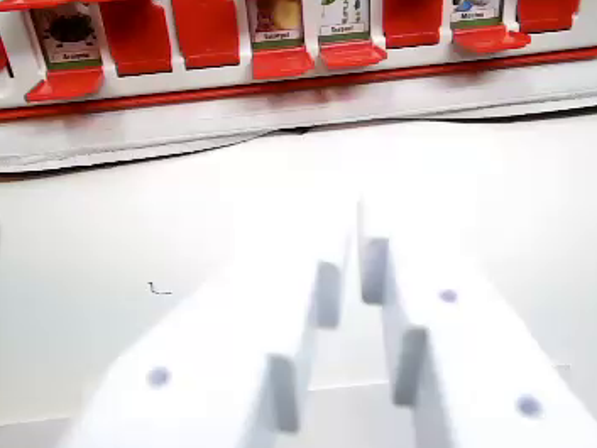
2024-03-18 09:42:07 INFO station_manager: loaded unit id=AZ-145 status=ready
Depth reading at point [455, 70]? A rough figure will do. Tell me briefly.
Looks like 28cm.

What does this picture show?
A blurry pale gripper reaches over a white surface towards a red-and-white game board with picture cards behind some of its flaps.

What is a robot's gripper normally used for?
Grasping and holding objects

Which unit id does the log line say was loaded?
The log line says the loaded unit id was AZ-145.

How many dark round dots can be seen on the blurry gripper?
Three dots

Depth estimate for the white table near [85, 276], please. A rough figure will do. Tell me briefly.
Around 28cm.

